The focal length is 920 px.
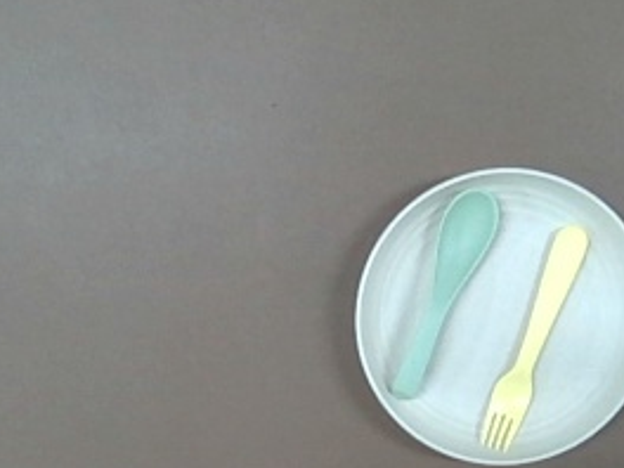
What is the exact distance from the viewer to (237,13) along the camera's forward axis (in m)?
0.635

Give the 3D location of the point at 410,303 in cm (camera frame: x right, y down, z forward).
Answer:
(6.8, 4.9, 62.9)

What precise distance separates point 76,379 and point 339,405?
0.185 m

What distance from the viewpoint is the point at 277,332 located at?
25.05 inches

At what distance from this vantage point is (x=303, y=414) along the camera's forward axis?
63.6cm

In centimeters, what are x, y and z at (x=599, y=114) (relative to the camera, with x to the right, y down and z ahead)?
(19.4, -7.9, 62.5)

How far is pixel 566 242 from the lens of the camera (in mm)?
616

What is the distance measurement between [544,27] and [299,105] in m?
0.172

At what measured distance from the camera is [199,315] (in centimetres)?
63.8

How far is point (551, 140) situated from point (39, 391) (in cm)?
39.5

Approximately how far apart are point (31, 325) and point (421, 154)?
0.965 feet

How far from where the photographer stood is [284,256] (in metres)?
0.636

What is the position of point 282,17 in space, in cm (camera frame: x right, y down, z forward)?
(-1.9, -14.2, 63.4)

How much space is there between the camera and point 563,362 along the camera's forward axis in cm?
62.2

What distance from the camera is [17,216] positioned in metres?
0.643

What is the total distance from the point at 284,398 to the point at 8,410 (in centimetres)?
19.6

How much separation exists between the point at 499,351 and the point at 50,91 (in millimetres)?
353

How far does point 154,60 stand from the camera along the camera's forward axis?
25.11 inches
